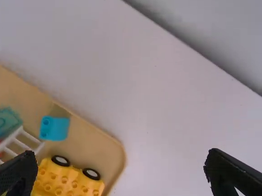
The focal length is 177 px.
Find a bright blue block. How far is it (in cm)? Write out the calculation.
Position in the image: (54, 128)
Endpoints: (40, 127), (68, 130)
Size in the image = √((68 − 40)² + (130 − 127)²) = 28 px
Real size ≈ 4.0 cm
Distance from the camera = focal length × real size ÷ size in the image = 177 × 4.0 ÷ 28 = 25.3 cm
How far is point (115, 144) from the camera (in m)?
0.28
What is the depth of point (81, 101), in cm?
28.1
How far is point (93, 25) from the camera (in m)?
0.29
